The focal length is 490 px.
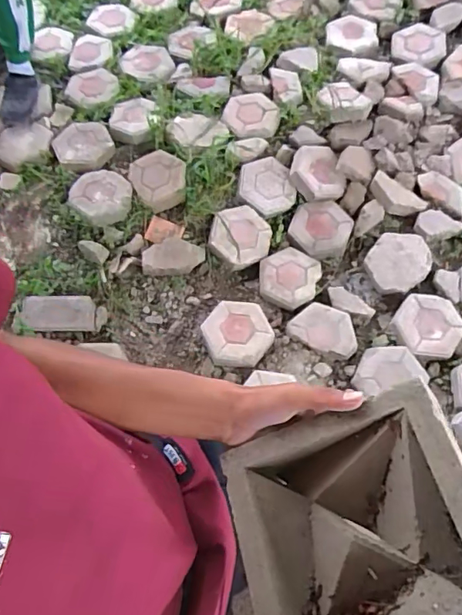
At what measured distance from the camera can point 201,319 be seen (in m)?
1.558

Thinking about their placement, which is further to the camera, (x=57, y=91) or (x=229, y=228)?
(x=57, y=91)

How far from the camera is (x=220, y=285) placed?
1607 mm

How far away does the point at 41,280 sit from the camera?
1516 mm

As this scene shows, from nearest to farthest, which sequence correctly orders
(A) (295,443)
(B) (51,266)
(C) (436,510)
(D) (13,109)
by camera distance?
(C) (436,510) → (A) (295,443) → (B) (51,266) → (D) (13,109)

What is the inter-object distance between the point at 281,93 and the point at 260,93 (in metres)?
0.079

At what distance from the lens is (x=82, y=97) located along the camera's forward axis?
6.071ft

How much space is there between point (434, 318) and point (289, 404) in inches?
48.42

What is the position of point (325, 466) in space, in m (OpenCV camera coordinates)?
(0.088, 0.148, 0.453)

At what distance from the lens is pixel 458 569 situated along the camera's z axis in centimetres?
38.9

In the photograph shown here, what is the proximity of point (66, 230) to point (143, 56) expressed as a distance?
0.779 meters

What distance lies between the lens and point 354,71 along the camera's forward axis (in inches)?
74.41

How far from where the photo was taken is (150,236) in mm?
1642

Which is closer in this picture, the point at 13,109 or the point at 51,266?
the point at 51,266

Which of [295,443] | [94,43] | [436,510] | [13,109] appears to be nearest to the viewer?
[436,510]

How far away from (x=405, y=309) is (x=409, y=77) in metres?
0.926

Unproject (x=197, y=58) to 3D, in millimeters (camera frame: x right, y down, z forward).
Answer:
(-128, -939, 1890)

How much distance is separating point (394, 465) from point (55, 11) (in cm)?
223.3

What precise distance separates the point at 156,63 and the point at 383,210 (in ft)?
3.308

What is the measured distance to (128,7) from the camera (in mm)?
2020

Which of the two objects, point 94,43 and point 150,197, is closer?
point 150,197

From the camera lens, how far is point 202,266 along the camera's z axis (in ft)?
5.246

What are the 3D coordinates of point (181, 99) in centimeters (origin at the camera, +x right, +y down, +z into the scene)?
(-18.0, -76.0, 182.6)
